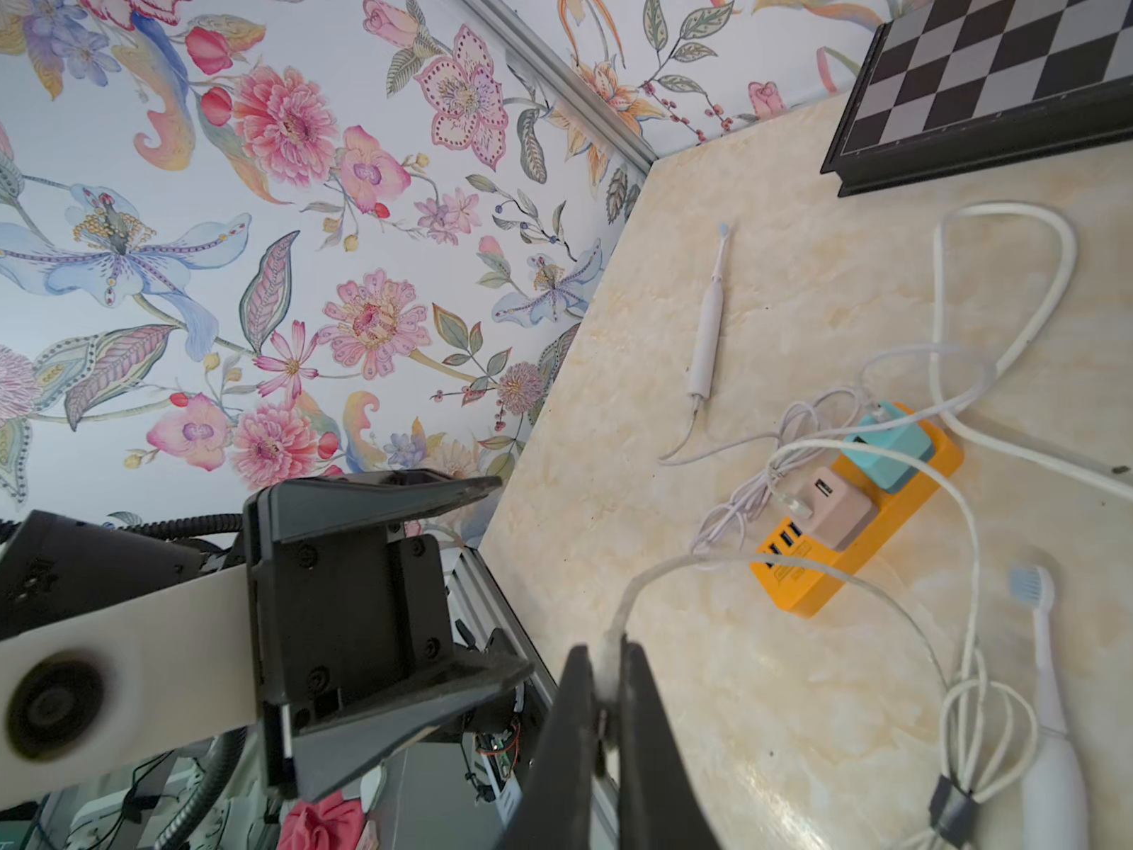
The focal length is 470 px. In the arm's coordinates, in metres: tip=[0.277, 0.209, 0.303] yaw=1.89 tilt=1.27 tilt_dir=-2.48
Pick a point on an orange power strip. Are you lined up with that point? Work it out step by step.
Orange power strip: at (801, 588)
Spot straight below the gripper: (1011, 757)
Offset right in the image ≈ -0.079 m
Offset up in the image ≈ 0.093 m
Image right, in the arm's axes = (cos(yaw), sin(yaw)) = (cos(1.89), sin(1.89)) = (-0.314, 0.949)
Image up, in the arm's axes = (-sin(yaw), cos(yaw)) = (-0.949, -0.314)
Move = offset right * image right + offset up * image up = -0.079 * (-0.314, 0.949) + 0.093 * (-0.949, -0.314) = (-0.063, -0.104) m
Goal = tip + move = (0.277, 0.209) + (-0.063, -0.104) = (0.214, 0.105) m
Length of the move = sqrt((-0.063)^2 + (-0.104)^2) = 0.122 m
Lined up (within 0.02 m)? 0.122 >= 0.02, so no
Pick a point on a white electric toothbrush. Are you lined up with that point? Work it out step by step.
White electric toothbrush: at (1051, 783)
Spot straight below the gripper: (1011, 757)
Offset right in the image ≈ 0.014 m
Offset up in the image ≈ -0.011 m
Image right, in the arm's axes = (cos(yaw), sin(yaw)) = (cos(1.89), sin(1.89)) = (-0.314, 0.949)
Image up, in the arm's axes = (-sin(yaw), cos(yaw)) = (-0.949, -0.314)
Move = offset right * image right + offset up * image up = 0.014 * (-0.314, 0.949) + (-0.011) * (-0.949, -0.314) = (0.006, 0.017) m
Goal = tip + move = (0.277, 0.209) + (0.006, 0.017) = (0.283, 0.226) m
Length of the move = sqrt(0.006^2 + 0.017^2) = 0.018 m
Lined up (within 0.02 m)? 0.018 < 0.02, so yes
